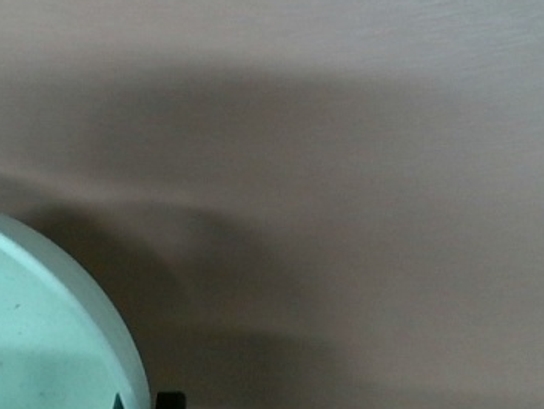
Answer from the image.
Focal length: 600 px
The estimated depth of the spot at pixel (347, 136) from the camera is 16.9cm.
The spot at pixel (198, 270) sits 18.1cm from the camera.
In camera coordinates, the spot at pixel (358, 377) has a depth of 18.4cm.
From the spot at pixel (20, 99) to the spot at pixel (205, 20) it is 6.2cm.
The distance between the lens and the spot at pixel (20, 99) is 17.5cm.
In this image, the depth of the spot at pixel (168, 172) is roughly 17.5cm.
